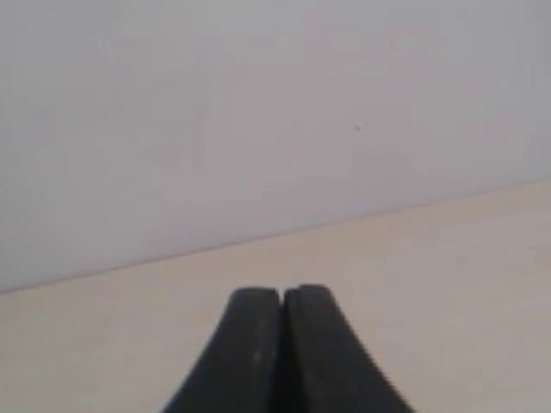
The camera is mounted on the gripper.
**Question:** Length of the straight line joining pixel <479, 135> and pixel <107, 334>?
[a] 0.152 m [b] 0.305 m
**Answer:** [b]

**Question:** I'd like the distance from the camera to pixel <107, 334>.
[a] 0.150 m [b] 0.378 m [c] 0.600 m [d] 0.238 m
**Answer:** [c]

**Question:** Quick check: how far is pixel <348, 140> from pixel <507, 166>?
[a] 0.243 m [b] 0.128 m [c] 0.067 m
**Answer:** [b]

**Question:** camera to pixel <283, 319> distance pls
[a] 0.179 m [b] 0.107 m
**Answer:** [b]

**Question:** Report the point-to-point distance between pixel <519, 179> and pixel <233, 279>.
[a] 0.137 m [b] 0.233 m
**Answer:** [b]

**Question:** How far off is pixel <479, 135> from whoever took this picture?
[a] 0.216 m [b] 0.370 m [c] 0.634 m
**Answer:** [c]

